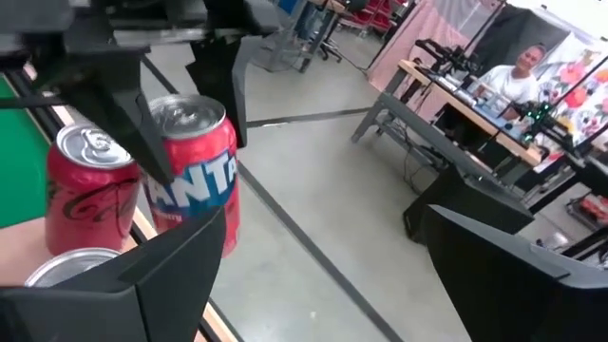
**How much do the fingers need to go left or right to get in line with the Coca-Cola can near [92, 190]?
a. right 0.161 m
b. left 0.161 m**
b. left 0.161 m

**Suppose you drive the end effector forward by 0.23 m. Would you still come up short of the Coca-Cola can near [92, 190]?
a. No
b. Yes**
a. No

